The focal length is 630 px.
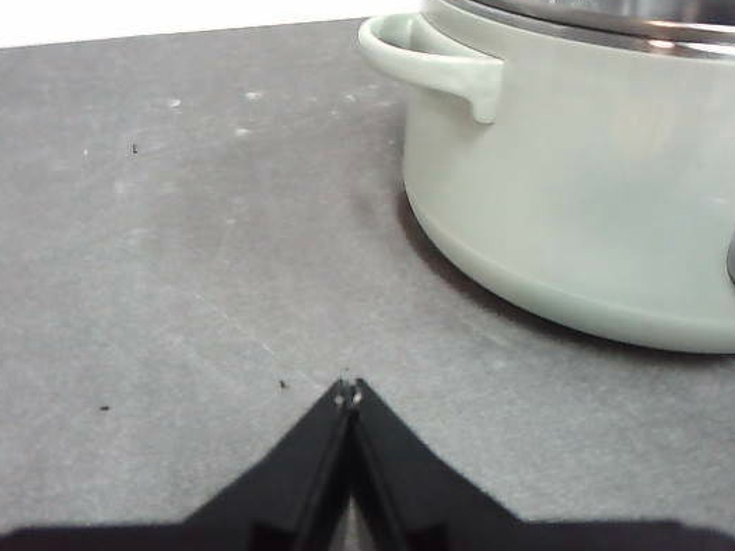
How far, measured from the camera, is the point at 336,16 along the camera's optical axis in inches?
28.82

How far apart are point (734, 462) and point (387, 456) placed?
200mm

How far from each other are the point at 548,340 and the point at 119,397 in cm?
18.9

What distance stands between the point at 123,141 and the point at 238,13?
30.4 centimetres

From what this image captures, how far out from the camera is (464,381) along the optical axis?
0.27 meters

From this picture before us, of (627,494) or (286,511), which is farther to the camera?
(627,494)

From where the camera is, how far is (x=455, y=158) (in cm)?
26.9

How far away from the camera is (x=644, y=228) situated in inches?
8.95

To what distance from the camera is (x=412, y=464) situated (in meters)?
0.09

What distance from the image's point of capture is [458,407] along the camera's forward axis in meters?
0.26

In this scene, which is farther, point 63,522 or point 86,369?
point 86,369

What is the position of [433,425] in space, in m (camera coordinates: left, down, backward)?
(-0.026, 0.060, -0.254)

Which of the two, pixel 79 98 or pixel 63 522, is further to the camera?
pixel 79 98

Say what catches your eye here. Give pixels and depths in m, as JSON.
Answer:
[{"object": "pot", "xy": [604, 158], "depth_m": 0.222}]

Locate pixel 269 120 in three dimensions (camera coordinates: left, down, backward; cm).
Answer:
(7.6, -12.0, -49.1)

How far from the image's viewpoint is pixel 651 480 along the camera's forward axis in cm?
23.4

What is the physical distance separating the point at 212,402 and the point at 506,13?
0.617 feet

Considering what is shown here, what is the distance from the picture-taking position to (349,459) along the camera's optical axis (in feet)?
0.37
